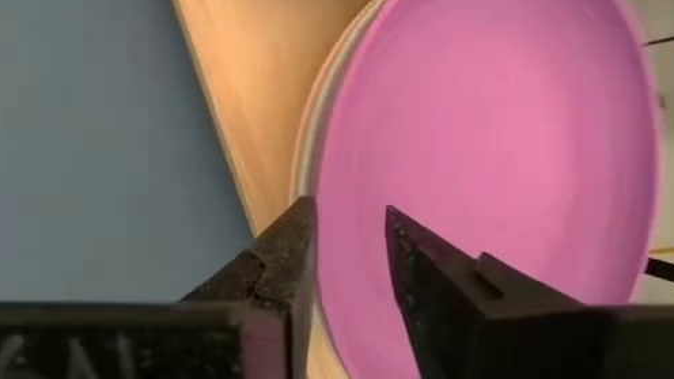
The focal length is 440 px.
The pink plate at x=492, y=133 is located 13.4 cm from the end effector's fingertips.
